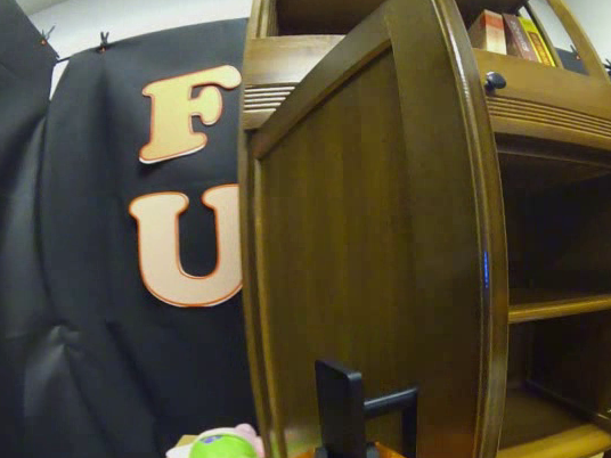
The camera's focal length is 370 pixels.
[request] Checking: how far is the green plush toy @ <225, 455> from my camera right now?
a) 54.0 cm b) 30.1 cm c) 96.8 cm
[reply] a)
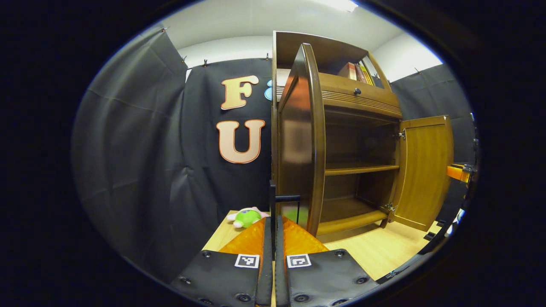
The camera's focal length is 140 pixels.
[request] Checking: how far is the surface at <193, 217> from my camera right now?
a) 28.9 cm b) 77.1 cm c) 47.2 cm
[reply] b)
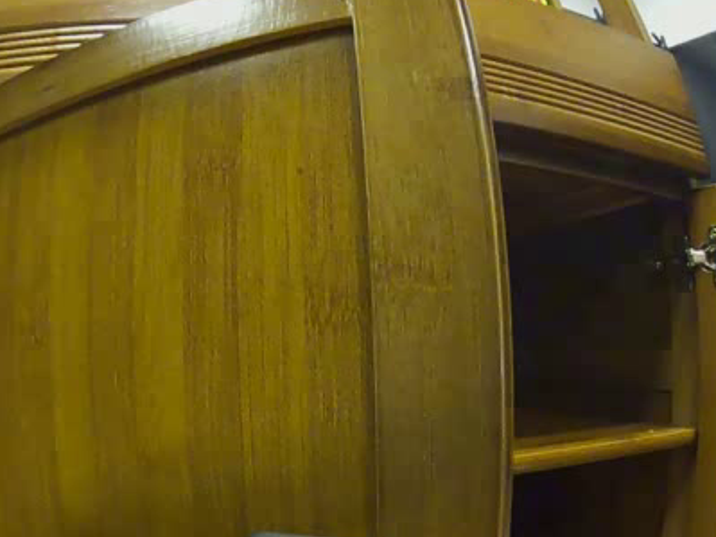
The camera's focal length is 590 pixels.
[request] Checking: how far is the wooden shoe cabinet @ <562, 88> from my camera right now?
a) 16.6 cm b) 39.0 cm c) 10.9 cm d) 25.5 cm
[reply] b)
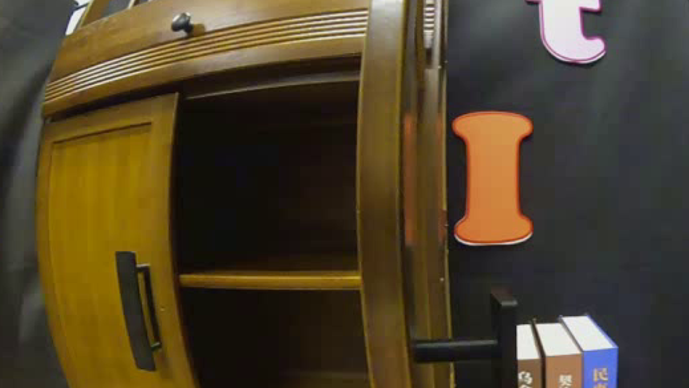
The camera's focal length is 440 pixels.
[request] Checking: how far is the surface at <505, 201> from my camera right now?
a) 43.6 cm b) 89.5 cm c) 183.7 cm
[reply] b)
